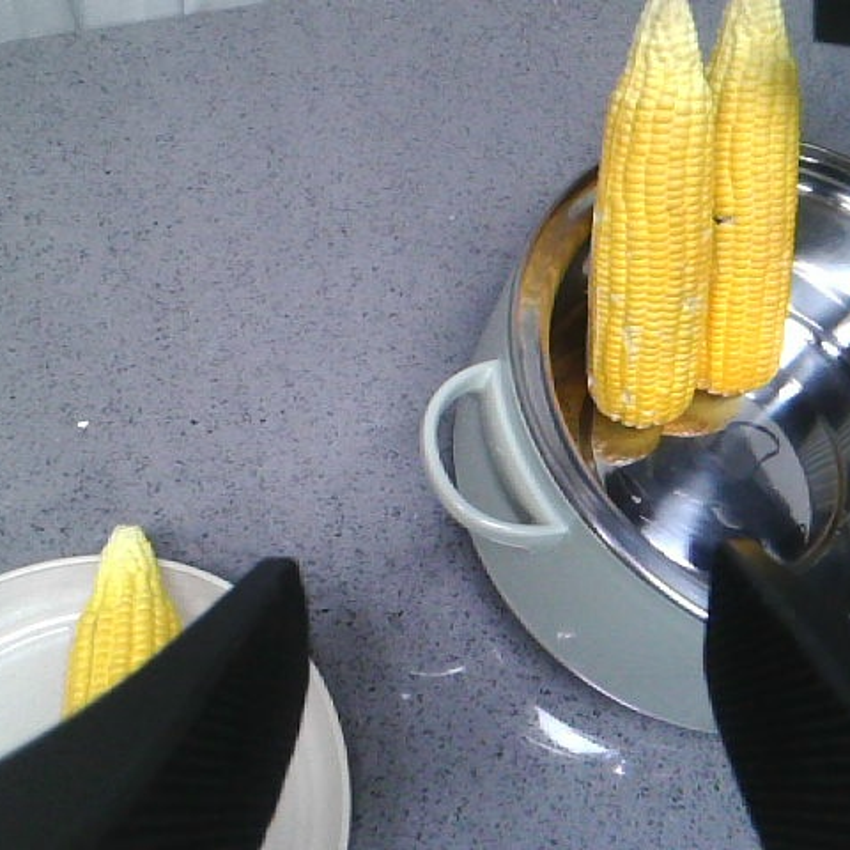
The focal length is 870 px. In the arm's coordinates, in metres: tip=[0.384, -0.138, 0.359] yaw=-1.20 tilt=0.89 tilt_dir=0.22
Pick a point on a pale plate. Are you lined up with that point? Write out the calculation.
Pale plate: at (20, 615)
Where the gripper would land if lowered vertically: (366, 780)
Error right in the picture ≈ -0.143 m
Error up in the picture ≈ 0.058 m
Picture right, in the arm's axes = (cos(yaw), sin(yaw)) = (cos(-1.20), sin(-1.20)) = (0.362, -0.932)
Picture up, in the arm's axes = (-sin(yaw), cos(yaw)) = (0.932, 0.362)
Move = error right × picture right + error up × picture up = -0.143 × (0.362, -0.932) + 0.058 × (0.932, 0.362) = (0.002, 0.154) m
Goal = tip + move = (0.384, -0.138) + (0.002, 0.154) = (0.386, 0.016) m
Length of the move = √(0.002² + 0.154²) = 0.154 m
Lined up (within 0.02 m)? 0.154 ≥ 0.02, so no
